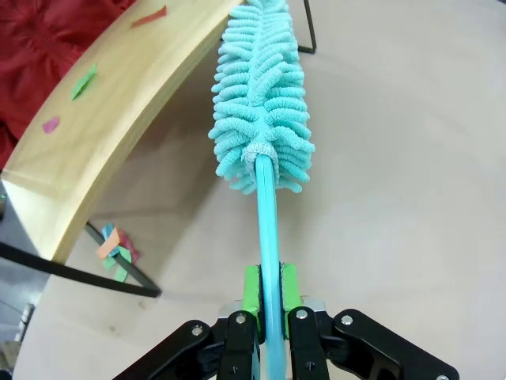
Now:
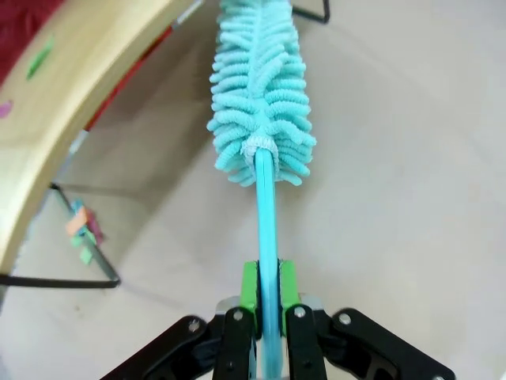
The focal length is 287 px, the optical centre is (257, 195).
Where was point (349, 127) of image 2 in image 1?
[349, 129]
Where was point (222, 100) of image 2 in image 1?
moved
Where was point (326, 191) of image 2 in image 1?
[341, 180]
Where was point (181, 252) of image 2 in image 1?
[221, 251]
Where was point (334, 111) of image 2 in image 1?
[335, 119]
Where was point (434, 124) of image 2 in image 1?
[415, 117]
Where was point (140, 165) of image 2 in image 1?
[171, 185]
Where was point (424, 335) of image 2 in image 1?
[450, 282]
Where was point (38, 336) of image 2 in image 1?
[66, 367]
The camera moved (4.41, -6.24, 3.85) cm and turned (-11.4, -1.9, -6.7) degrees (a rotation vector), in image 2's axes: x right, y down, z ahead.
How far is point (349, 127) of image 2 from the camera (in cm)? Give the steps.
Same point in image 1: (349, 129)
Lens distortion: too large to triangulate
Depth ≈ 26.6 cm
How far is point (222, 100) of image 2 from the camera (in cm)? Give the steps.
Same point in image 1: it moved, so can't triangulate
Depth ≈ 15.9 cm
